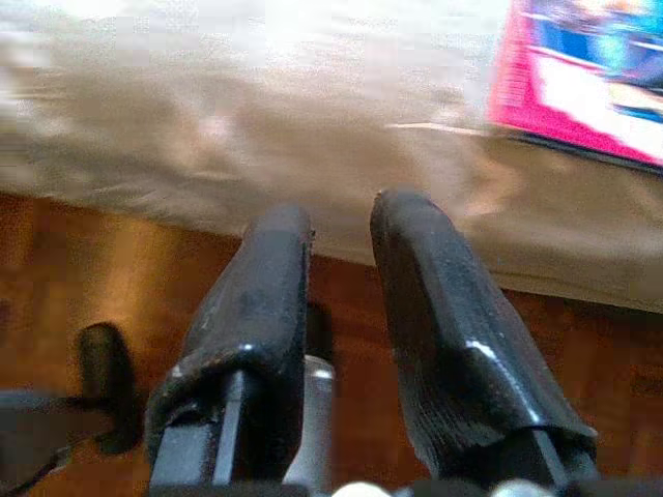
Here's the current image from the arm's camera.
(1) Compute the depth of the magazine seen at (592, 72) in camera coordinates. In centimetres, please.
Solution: 24
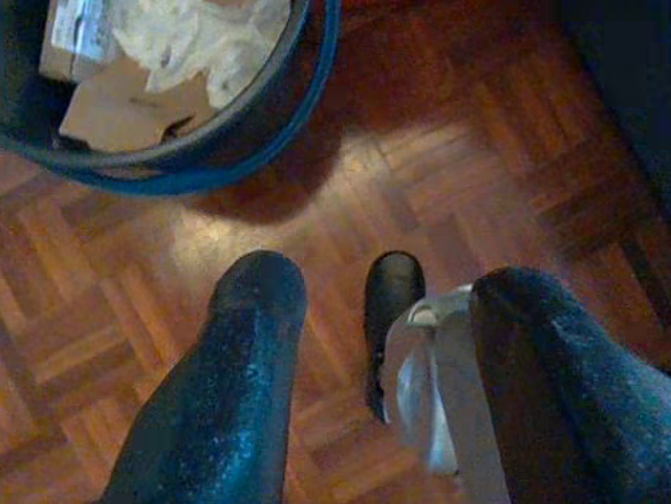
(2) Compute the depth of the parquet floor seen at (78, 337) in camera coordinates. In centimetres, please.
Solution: 65
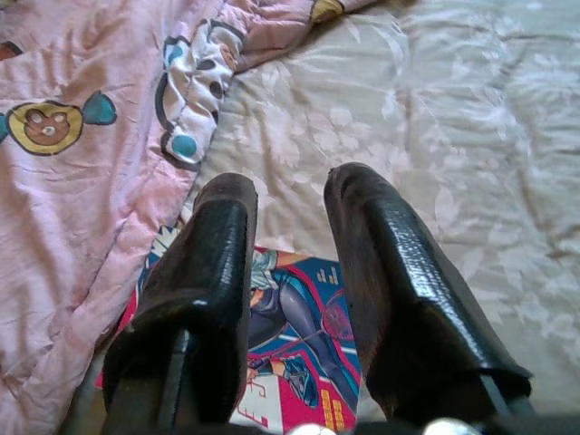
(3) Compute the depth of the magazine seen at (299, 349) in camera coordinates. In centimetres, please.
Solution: 29
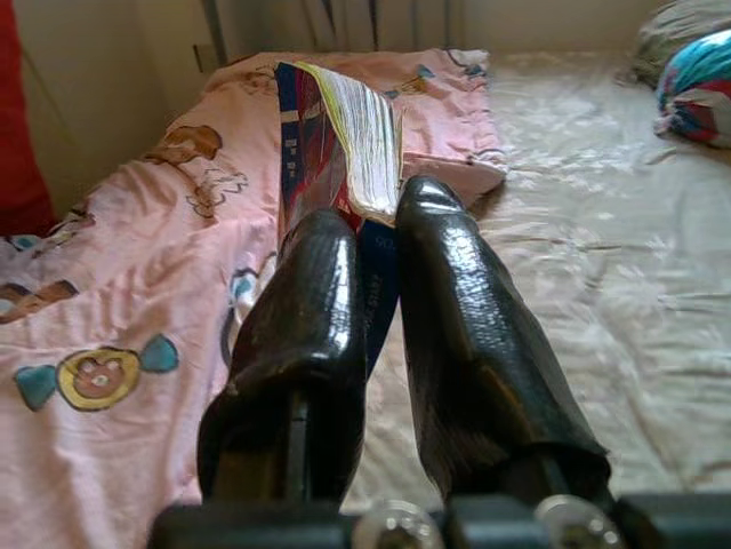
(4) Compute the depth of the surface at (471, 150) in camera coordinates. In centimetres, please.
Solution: 82
